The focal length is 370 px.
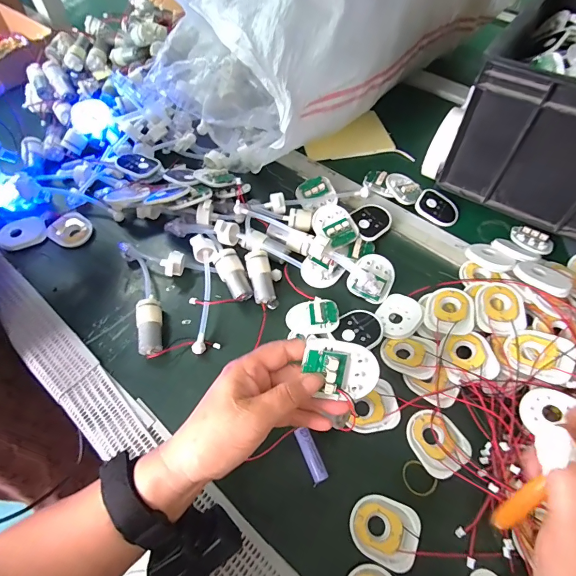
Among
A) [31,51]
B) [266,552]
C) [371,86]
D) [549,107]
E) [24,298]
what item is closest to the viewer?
[266,552]

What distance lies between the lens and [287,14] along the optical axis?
43.3 centimetres

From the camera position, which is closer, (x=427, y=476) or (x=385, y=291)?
(x=427, y=476)

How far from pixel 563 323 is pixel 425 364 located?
14.7 centimetres

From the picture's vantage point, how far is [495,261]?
42.8cm

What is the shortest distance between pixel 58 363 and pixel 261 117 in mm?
384

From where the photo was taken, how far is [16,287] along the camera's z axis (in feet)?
1.435

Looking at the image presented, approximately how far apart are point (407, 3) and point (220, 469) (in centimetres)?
59.3

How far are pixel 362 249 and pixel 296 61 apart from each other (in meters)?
0.247

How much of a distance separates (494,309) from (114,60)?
0.669m

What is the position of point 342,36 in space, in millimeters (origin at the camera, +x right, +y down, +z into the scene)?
(68, -314, 456)

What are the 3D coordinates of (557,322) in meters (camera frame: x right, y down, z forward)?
(0.279, 0.036, 0.378)

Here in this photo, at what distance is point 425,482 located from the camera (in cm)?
33.8

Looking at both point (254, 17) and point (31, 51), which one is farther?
point (31, 51)

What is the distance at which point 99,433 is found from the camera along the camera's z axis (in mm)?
365

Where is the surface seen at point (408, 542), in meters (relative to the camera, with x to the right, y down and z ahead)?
(0.103, 0.218, 0.313)

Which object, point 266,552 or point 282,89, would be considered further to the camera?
point 282,89

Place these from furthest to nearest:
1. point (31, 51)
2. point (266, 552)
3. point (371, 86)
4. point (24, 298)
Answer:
1. point (31, 51)
2. point (371, 86)
3. point (24, 298)
4. point (266, 552)

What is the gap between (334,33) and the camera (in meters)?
0.451

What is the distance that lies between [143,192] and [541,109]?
47.0 cm

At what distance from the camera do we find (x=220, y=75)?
0.532 metres

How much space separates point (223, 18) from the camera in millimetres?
455

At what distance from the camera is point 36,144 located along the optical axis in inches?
21.17
